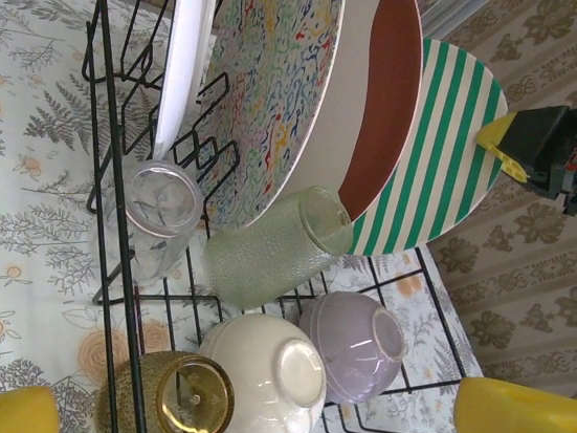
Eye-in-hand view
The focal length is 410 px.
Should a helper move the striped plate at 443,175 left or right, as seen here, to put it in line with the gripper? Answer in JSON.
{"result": "left"}

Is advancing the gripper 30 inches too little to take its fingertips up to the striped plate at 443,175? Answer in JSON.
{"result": false}

